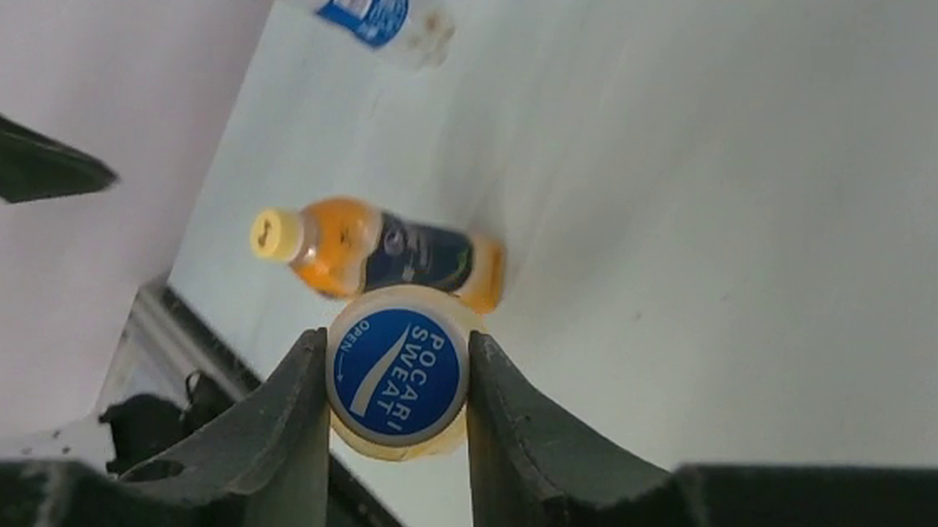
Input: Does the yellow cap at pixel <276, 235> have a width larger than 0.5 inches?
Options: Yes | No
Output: Yes
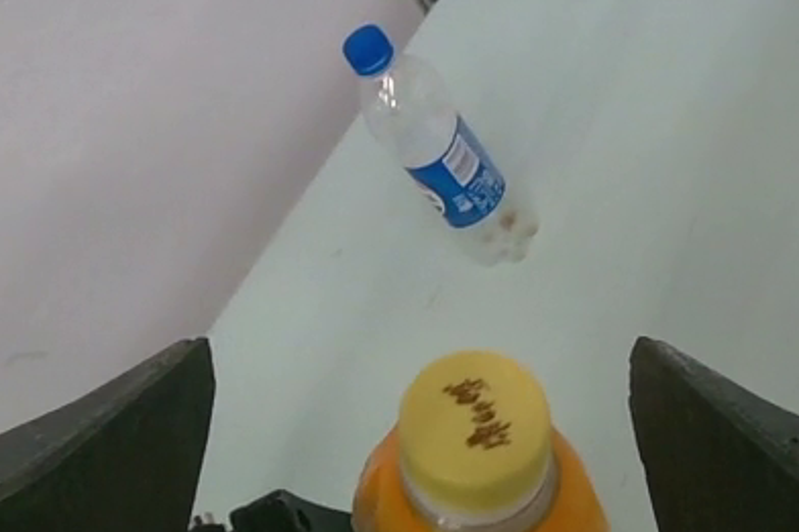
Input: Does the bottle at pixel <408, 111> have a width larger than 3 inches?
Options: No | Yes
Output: No
